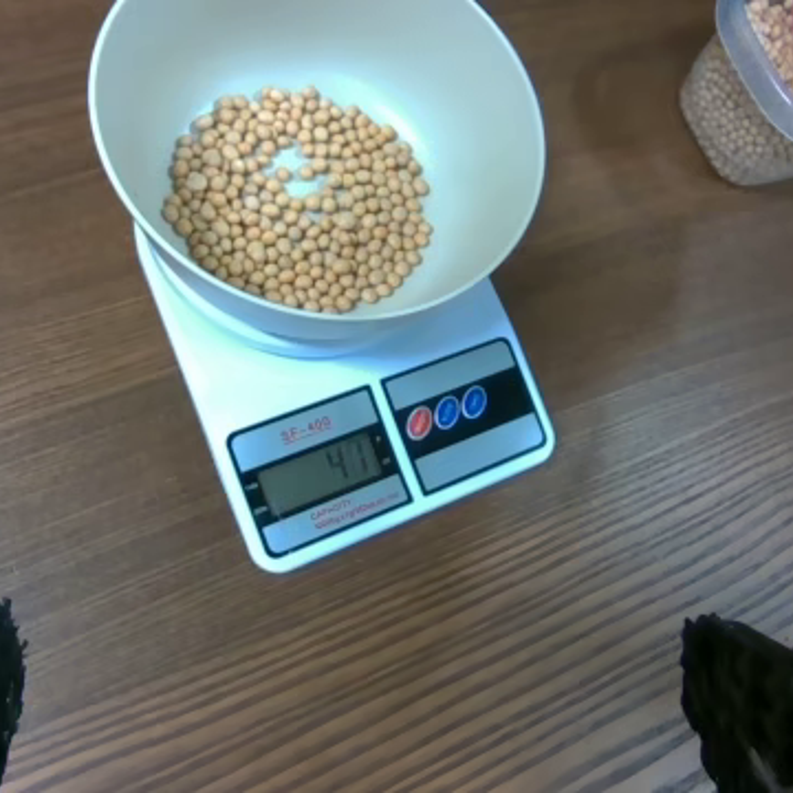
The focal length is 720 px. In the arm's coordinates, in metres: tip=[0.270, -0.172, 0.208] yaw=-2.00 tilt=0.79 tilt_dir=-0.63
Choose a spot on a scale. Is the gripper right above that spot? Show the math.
Scale: at (364, 428)
Going straight down, the gripper lands at: (266, 633)
Gap right in the image ≈ 0.037 m
Gap up in the image ≈ 0.086 m
Image right, in the arm's axes = (cos(yaw), sin(yaw)) = (cos(-2.00), sin(-2.00)) = (-0.416, -0.909)
Image up, in the arm's axes = (-sin(yaw), cos(yaw)) = (0.909, -0.416)
Move = gap right * image right + gap up * image up = 0.037 * (-0.416, -0.909) + 0.086 * (0.909, -0.416) = (0.063, -0.069) m
Target = tip + move = (0.270, -0.172) + (0.063, -0.069) = (0.333, -0.241) m
Distance to move = sqrt(0.063^2 + (-0.069)^2) = 0.093 m
Lined up (within 0.02 m)? 0.093 >= 0.02, so no
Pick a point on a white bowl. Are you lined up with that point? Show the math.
White bowl: at (408, 58)
Going straight down, the gripper lands at: (266, 633)
Gap right in the image ≈ 0.045 m
Gap up in the image ≈ 0.243 m
Image right, in the arm's axes = (cos(yaw), sin(yaw)) = (cos(-2.00), sin(-2.00)) = (-0.416, -0.909)
Image up, in the arm's axes = (-sin(yaw), cos(yaw)) = (0.909, -0.416)
Move = gap right * image right + gap up * image up = 0.045 * (-0.416, -0.909) + 0.243 * (0.909, -0.416) = (0.202, -0.142) m
Target = tip + move = (0.270, -0.172) + (0.202, -0.142) = (0.472, -0.314) m
Distance to move = sqrt(0.202^2 + (-0.142)^2) = 0.247 m
Lined up (within 0.02 m)? 0.247 >= 0.02, so no
